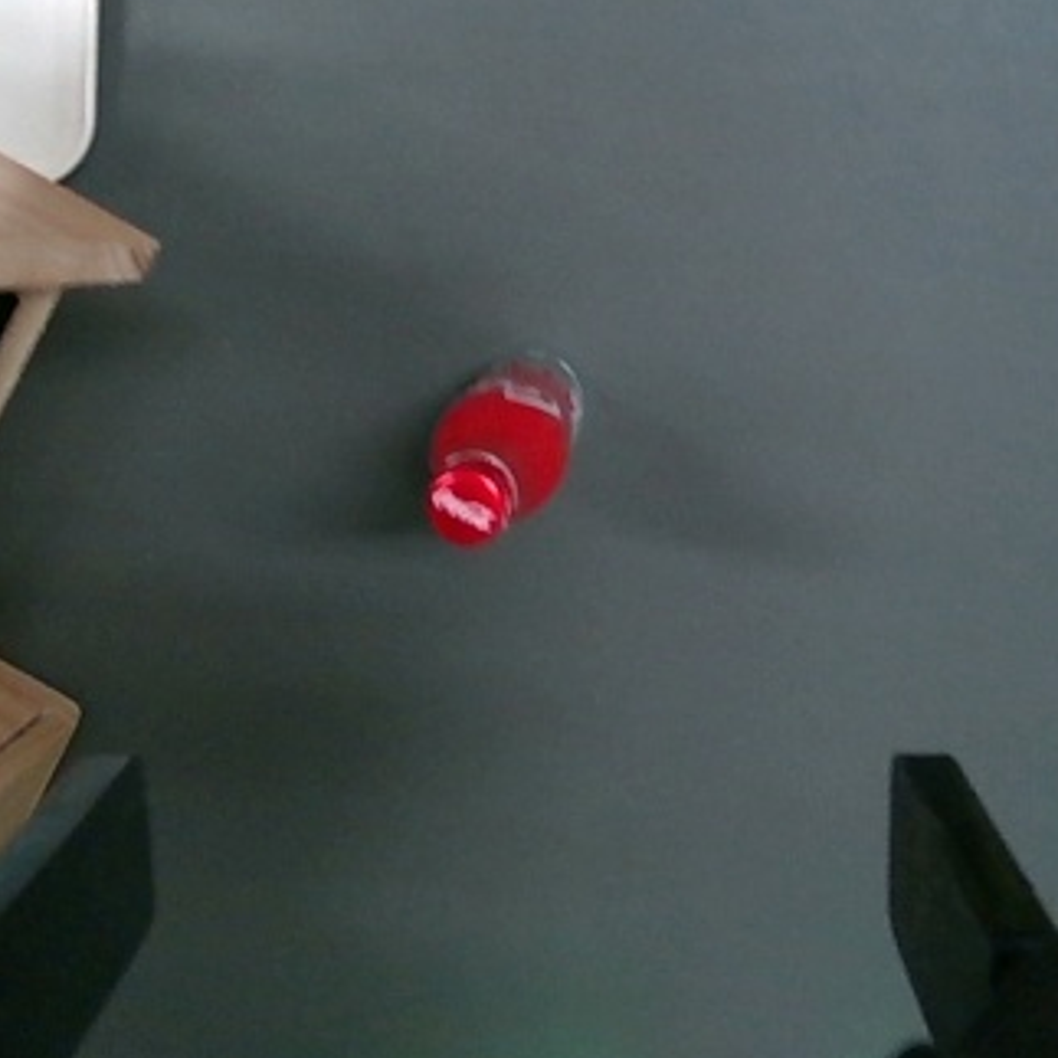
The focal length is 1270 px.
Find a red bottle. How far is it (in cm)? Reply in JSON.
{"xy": [499, 456], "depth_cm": 45.0}
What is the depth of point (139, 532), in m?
0.623
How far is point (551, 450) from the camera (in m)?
0.490
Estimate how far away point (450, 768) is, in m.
0.633
